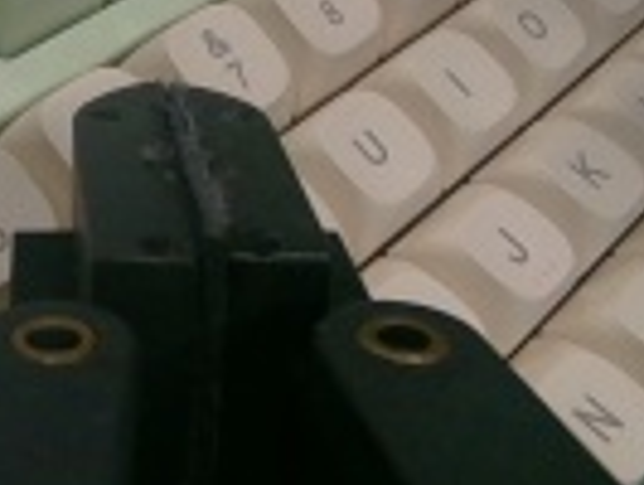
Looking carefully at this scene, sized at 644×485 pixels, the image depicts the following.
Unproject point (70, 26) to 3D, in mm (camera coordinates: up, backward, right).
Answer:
(27, -128, -31)

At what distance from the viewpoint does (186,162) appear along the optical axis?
8.7 cm

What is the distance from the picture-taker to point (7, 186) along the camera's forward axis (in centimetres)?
10.6

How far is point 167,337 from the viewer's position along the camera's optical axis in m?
0.077

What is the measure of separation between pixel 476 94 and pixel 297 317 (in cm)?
7.3

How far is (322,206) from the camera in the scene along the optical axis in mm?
125

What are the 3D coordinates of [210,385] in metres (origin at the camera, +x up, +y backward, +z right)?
(-0.010, -0.079, -0.008)

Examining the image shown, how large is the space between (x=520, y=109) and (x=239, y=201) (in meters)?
0.078

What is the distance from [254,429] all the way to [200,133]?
0.026 m

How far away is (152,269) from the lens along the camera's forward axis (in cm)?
7.6

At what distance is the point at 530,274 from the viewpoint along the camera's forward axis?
133 millimetres

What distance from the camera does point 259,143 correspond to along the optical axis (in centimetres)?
9.0

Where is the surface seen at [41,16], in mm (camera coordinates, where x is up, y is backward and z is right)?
(27, -123, -34)

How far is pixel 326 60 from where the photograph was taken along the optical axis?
0.442 ft

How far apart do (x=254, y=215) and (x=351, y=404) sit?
0.76 inches

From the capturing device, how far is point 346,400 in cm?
6.8

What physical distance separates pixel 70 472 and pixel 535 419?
2.8cm
